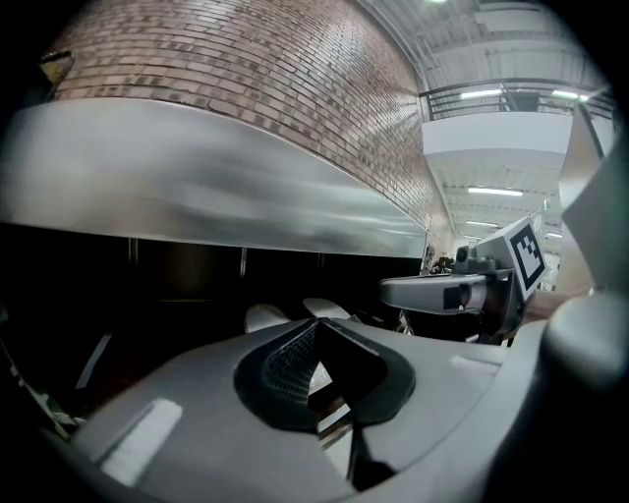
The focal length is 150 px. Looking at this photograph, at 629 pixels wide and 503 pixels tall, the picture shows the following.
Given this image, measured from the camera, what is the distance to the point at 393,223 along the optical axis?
0.699 ft

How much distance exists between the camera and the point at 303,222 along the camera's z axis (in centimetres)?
11.3

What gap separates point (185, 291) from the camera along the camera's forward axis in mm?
375

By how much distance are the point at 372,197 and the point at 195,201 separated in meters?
0.173

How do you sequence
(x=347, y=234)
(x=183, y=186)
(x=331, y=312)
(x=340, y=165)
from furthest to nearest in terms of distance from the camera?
(x=340, y=165) > (x=331, y=312) > (x=347, y=234) > (x=183, y=186)

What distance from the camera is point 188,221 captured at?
0.066 m

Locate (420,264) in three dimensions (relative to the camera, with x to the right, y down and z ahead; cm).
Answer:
(30.2, 4.5, 37.6)

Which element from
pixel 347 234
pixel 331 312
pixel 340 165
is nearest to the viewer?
pixel 347 234

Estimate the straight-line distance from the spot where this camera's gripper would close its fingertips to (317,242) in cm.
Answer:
6.2

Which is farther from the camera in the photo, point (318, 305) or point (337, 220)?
point (318, 305)

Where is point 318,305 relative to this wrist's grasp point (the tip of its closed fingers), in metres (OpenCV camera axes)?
(0.003, 0.128, 0.351)

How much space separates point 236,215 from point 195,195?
0.087 ft

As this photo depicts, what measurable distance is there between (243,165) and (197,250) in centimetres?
45.5

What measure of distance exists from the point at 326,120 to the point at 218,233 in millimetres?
966

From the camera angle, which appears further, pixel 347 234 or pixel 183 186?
pixel 347 234

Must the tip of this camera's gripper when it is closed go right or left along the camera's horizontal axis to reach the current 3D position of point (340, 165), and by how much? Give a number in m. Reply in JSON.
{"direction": "right", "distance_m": 0.143}

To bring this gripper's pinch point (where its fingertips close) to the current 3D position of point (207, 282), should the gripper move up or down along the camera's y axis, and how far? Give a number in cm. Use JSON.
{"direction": "down", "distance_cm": 5.7}

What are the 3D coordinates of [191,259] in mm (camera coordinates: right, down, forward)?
(-387, 34, 383)

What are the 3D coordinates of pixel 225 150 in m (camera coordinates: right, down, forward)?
(-0.053, -0.058, 0.070)

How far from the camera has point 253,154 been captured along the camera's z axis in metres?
0.081

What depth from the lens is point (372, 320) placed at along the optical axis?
18.39 inches

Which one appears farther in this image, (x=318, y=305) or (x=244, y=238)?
(x=318, y=305)

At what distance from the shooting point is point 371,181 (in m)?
1.044

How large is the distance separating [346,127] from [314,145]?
340 millimetres

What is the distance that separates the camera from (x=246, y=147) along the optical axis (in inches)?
3.04

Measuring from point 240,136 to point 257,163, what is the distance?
0.021 metres

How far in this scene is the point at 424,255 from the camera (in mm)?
384
